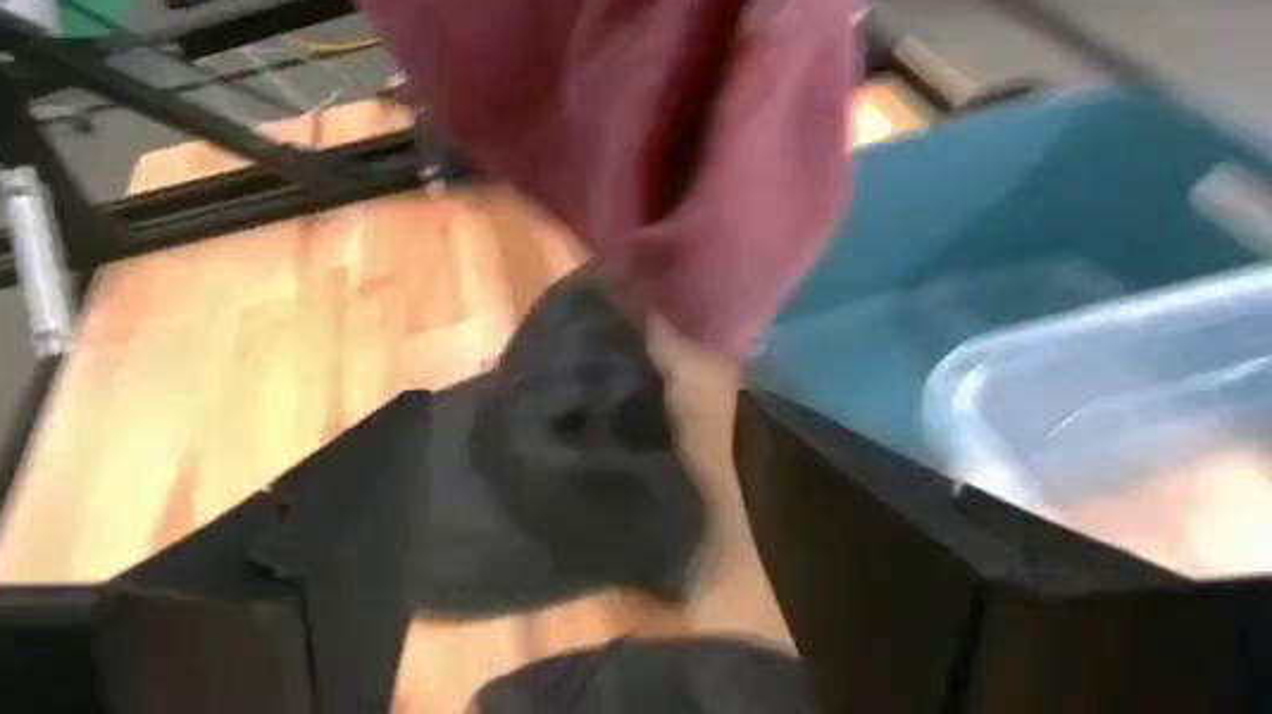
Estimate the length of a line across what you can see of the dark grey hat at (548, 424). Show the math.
Real size ≈ 16.2 cm
Endpoints: (539, 301), (563, 598)
Size in pixels = √((563 − 539)² + (598 − 301)²) = 298 px
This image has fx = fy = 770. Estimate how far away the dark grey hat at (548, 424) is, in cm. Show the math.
Depth = focal length × real size ÷ size in pixels = 770 × 16.2 ÷ 298 = 41.9 cm
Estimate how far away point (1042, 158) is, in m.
0.45
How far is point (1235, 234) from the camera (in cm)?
39.5
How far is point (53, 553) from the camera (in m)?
0.47
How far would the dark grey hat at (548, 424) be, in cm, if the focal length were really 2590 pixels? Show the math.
Depth = focal length × real size ÷ size in pixels = 2590 × 16.2 ÷ 298 = 140.8 cm
